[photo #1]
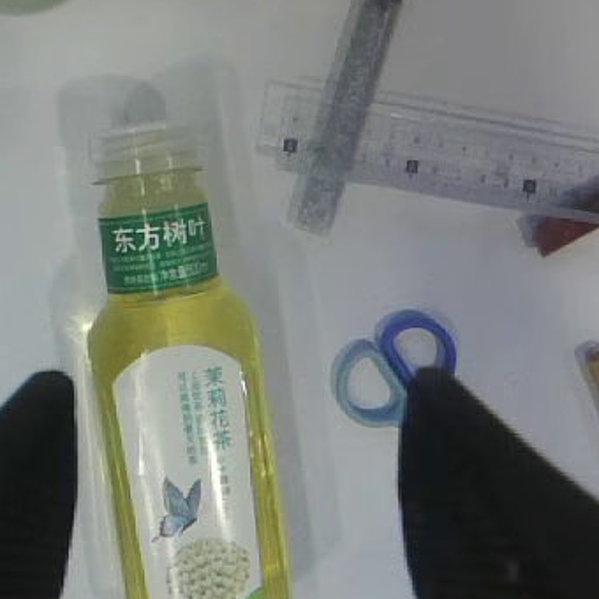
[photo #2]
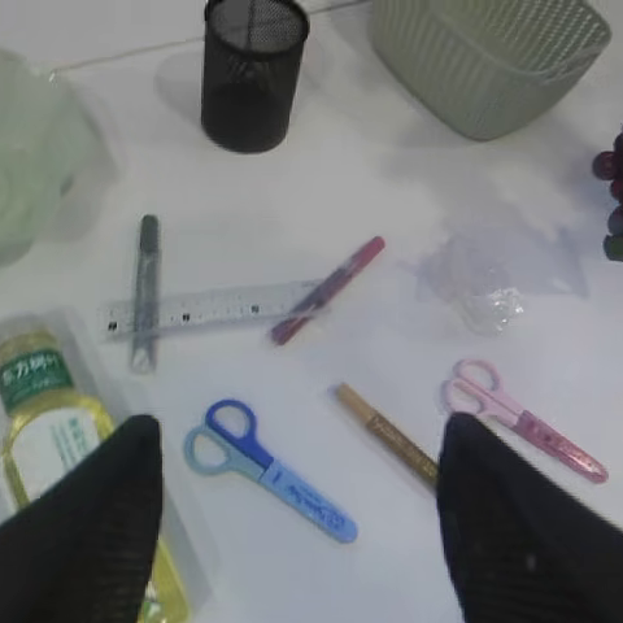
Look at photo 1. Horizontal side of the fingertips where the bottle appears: left
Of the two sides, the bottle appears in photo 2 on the left.
